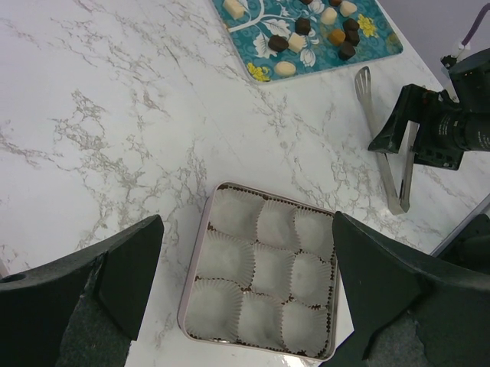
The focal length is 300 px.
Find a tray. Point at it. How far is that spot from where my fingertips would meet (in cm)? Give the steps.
Where the fingertips would meet: pixel (246, 222), depth ≈ 14.9 cm
Tray: pixel (253, 309), depth ≈ 35.5 cm
Forward = object depth - fingertip depth = 35.5 - 14.9 = 20.6 cm
Right of the fingertips ≈ 0.6 cm
Down from the fingertips ≈ 13.0 cm
Distance = √(forward² + right² + down²) = √(20.6² + 0.6² + 13.0²) = 24.4 cm
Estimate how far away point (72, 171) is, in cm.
37.0
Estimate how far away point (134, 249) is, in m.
0.113
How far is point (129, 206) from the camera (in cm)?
37.8
